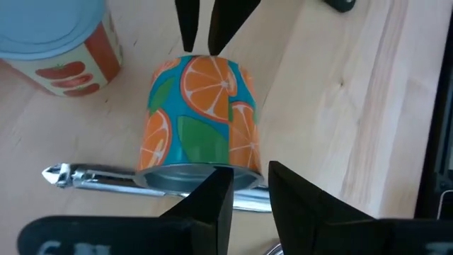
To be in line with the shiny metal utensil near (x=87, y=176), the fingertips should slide 9.5 cm to the left.
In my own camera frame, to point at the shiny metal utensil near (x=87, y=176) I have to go down.
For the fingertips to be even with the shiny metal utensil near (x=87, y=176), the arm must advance 2.1 cm.
